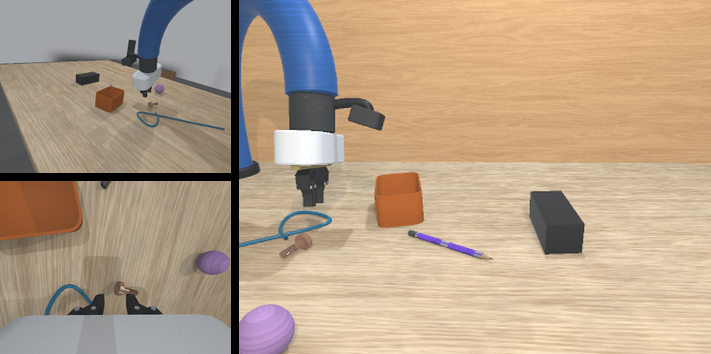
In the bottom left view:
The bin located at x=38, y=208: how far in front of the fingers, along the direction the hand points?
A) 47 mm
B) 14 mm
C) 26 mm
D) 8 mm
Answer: C)
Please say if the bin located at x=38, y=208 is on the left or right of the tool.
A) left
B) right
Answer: A)
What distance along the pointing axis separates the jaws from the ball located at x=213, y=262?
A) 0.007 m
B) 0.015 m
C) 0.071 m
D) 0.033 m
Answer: C)
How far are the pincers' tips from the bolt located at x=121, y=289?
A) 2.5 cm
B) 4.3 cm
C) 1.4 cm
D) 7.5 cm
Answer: B)
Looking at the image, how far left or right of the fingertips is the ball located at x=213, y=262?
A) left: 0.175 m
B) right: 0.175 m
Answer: B)
